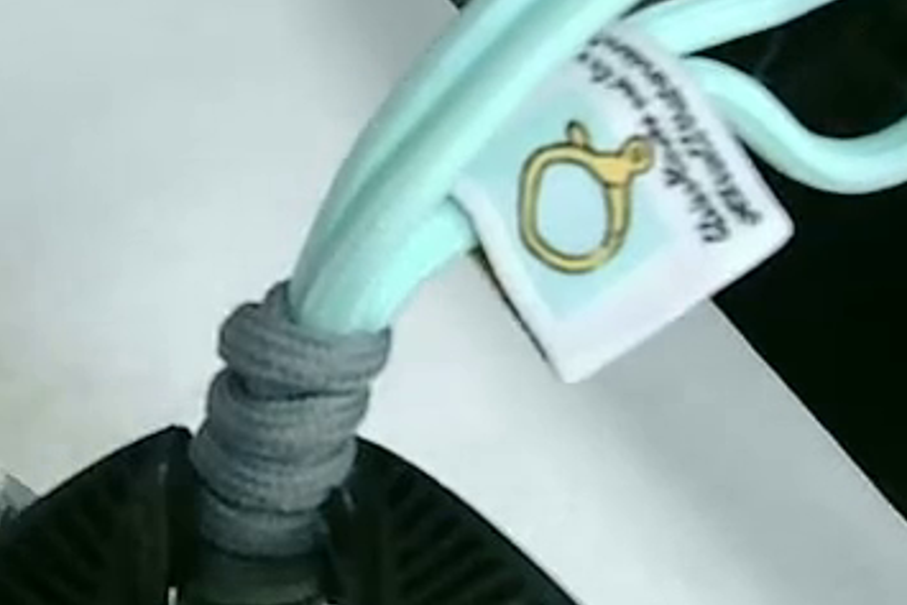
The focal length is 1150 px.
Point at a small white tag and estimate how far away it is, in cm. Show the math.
Pixel: (619, 205)
Edges: (496, 271), (719, 122)
Size in pixels = sqrt((719 - 496)^2 + (271 - 122)^2) = 268 px
Real size ≈ 2.8 cm
Distance = focal length * real size / size in pixels = 1150 * 2.8 / 268 = 12.0 cm
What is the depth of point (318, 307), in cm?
12.4
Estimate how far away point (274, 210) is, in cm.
51.2
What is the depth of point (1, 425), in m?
0.418
